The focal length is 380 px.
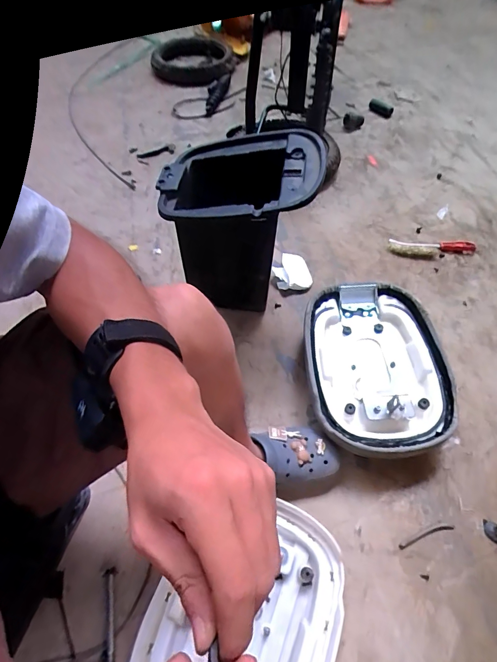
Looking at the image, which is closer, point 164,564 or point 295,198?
point 164,564

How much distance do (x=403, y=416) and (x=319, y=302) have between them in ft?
0.908

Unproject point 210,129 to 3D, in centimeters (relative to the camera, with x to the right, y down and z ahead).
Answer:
(-12.3, -64.6, 121.7)

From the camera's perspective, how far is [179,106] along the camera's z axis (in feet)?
4.271

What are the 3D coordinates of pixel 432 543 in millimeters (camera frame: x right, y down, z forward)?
(314, 363, 649)

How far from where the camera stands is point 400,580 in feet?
2.039

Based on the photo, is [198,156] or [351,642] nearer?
[351,642]

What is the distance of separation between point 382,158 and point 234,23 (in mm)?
877

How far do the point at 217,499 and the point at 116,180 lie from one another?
3.803 feet

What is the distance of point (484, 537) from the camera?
654 mm

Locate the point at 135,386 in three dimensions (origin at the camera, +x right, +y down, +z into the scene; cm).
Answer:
(-7.3, 3.6, 24.4)

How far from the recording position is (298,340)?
860 mm

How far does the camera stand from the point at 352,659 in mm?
565

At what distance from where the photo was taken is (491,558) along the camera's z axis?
63.7 cm

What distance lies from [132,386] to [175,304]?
127 millimetres

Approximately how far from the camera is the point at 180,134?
1.235 meters

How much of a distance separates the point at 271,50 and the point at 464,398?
47.83 inches

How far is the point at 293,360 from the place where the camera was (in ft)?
2.776

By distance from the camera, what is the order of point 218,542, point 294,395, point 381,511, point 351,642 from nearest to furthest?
1. point 218,542
2. point 351,642
3. point 381,511
4. point 294,395

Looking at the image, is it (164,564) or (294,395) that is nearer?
(164,564)

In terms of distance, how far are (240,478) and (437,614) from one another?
2.060 ft

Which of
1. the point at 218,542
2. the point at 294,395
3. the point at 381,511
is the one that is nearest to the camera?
the point at 218,542

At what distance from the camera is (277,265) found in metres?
0.958
